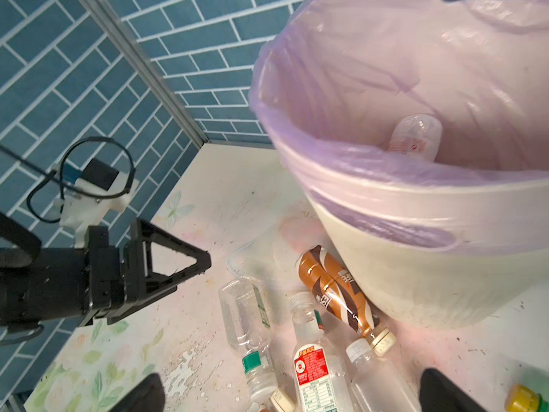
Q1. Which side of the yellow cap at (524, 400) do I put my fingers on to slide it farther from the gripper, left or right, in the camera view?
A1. left

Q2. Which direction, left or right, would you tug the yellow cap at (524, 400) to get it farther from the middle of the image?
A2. right

